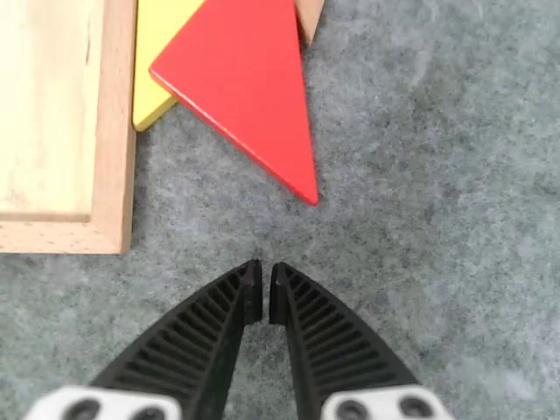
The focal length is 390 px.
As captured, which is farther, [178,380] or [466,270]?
[466,270]

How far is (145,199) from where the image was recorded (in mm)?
133

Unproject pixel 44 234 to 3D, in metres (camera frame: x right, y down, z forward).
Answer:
(-0.074, 0.007, 0.120)

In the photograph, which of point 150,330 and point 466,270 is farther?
point 466,270

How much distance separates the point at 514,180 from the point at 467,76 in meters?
0.04

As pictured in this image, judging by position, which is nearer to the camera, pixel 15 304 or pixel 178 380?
pixel 178 380

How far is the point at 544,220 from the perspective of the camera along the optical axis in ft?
0.48

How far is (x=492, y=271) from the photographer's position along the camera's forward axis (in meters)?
0.14

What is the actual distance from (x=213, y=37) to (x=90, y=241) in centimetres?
7.6

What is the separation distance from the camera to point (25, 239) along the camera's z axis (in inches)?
4.69

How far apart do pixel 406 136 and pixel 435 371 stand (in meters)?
0.08

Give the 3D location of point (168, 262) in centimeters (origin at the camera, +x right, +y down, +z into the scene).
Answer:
(-4.0, 1.7, 13.2)

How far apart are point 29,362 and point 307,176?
107 mm

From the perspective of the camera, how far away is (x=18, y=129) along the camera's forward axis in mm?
129

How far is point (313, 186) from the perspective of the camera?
13.1cm

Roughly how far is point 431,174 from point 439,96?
30mm

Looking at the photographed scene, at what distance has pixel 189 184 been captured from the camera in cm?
13.5

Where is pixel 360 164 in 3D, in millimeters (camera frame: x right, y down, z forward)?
(26, -17, 142)

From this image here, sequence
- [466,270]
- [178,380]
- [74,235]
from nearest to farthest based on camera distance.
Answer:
[178,380] → [74,235] → [466,270]

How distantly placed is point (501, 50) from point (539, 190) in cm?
5.5

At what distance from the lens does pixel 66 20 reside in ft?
0.44

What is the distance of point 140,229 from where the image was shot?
0.13 m

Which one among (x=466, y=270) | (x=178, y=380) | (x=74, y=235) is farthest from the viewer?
(x=466, y=270)
